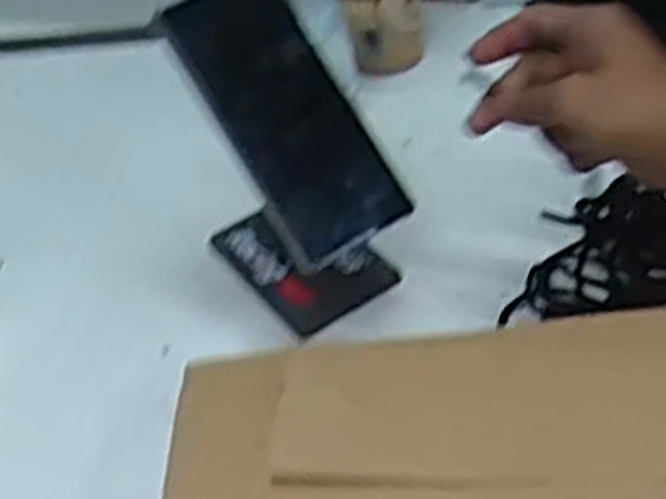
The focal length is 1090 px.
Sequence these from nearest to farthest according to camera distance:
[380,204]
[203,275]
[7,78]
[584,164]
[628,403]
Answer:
1. [628,403]
2. [584,164]
3. [380,204]
4. [203,275]
5. [7,78]

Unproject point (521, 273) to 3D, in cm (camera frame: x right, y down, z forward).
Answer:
(11.8, 1.5, 67.1)

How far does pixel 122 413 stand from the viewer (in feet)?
2.096

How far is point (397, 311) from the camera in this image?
66.8 centimetres

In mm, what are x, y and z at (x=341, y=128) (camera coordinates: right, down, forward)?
(5, -67, 611)

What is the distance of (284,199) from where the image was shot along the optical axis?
0.597m

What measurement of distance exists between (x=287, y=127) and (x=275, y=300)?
0.428 ft

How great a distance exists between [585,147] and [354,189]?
0.137 meters

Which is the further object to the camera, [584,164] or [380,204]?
[380,204]

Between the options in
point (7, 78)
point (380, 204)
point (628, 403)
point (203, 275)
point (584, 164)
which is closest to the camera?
point (628, 403)

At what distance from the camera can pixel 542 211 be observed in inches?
27.78

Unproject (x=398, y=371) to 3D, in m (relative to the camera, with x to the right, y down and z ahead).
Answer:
(0.032, 0.059, 0.524)

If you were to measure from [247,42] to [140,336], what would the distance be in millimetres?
203

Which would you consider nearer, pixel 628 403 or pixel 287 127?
pixel 628 403

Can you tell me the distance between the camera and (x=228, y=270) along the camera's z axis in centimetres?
71.4

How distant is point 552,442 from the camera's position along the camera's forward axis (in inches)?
18.96

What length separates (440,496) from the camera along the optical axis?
47.8 centimetres

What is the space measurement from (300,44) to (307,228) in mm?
103

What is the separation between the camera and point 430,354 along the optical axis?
0.531 m

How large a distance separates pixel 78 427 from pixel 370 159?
22.9 centimetres

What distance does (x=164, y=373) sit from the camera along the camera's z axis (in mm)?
650

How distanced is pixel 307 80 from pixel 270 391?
0.594 ft
